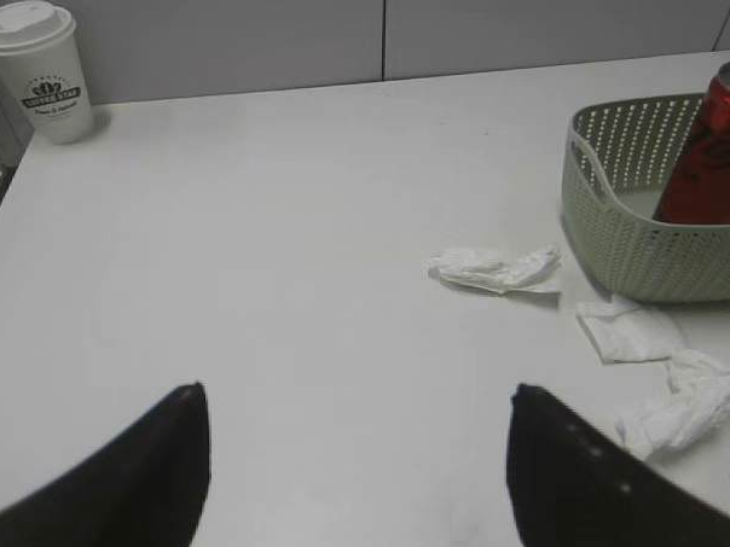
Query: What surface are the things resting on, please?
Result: A white tabletop
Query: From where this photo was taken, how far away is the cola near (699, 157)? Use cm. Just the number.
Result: 41.4
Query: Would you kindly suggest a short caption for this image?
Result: Crumpled tissues, basket and paper cup
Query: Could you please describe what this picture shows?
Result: A white table holds a lidded paper cup, some crumpled white tissues and a green basket with a red can-like item in it, with two dark gripper fingers in the foreground.
